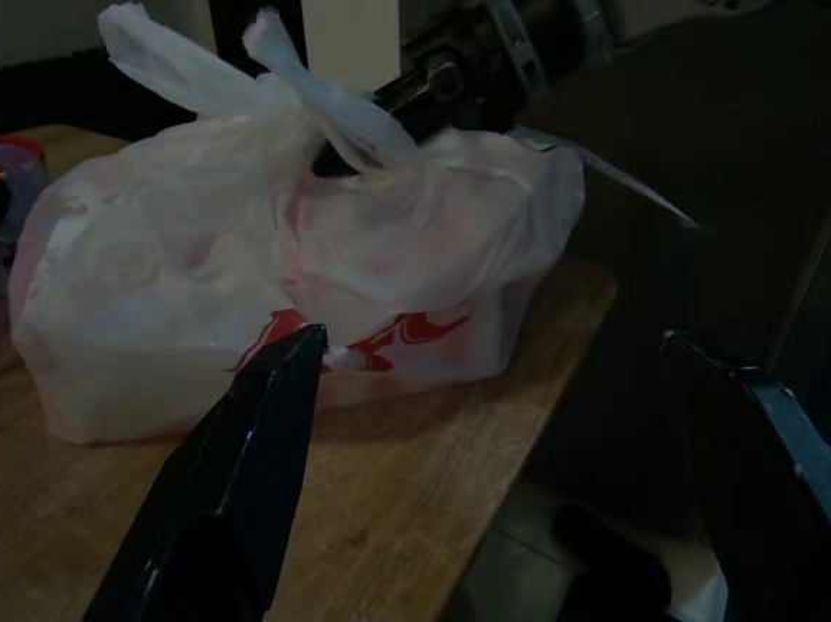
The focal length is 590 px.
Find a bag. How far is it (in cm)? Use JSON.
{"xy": [281, 277], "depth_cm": 26.0}
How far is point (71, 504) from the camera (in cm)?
24.4
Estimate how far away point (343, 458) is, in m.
0.264
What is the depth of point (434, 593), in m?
0.209
